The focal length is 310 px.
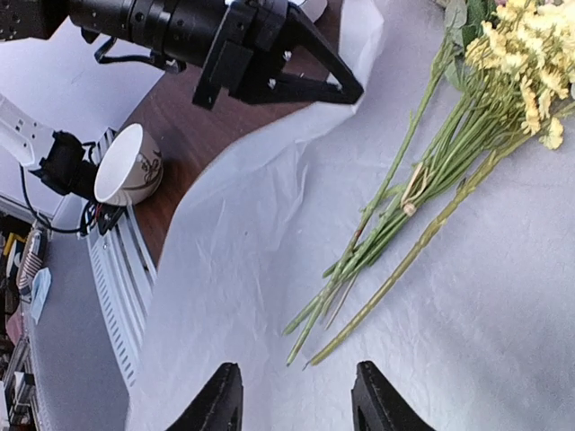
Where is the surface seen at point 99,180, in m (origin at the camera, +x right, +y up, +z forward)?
(-0.283, 0.050, 0.385)

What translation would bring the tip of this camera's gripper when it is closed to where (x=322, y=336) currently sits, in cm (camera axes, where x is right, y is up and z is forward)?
(2.2, -3.8, 12.5)

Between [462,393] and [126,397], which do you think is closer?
[462,393]

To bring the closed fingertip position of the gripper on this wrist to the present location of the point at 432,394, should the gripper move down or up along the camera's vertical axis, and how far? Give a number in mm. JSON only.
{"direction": "down", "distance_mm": 66}

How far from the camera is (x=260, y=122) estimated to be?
33.8 cm

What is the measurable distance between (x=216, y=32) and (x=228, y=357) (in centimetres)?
25.3

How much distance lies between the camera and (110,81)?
54.7cm

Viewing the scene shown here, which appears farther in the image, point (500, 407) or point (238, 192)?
point (238, 192)

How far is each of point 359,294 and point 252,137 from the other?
0.210m

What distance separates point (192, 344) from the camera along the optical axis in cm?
27.3

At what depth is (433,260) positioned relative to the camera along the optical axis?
19.7cm

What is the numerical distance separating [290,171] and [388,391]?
0.775 feet

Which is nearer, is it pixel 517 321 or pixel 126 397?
pixel 517 321

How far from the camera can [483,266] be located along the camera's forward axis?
7.01 inches

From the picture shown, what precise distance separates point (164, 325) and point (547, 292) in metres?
0.351

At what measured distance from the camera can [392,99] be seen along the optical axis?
0.261m

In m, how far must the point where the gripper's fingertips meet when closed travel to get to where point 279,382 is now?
0.150

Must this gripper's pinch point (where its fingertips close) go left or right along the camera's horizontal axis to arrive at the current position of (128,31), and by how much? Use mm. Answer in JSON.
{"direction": "left", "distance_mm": 102}

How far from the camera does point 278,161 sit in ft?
0.983

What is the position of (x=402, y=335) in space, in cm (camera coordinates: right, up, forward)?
(7.6, -8.4, 19.0)

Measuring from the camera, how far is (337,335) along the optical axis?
0.209m

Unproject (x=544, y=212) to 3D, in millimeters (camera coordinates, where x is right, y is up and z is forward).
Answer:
(181, 1, 166)

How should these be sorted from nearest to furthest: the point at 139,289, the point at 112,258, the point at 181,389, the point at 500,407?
the point at 500,407 → the point at 181,389 → the point at 139,289 → the point at 112,258

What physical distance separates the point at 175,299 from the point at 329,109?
0.257 m

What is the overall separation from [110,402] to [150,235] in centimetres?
23.6

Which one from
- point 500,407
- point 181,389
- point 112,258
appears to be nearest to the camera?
point 500,407

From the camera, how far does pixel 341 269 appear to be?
0.226 metres
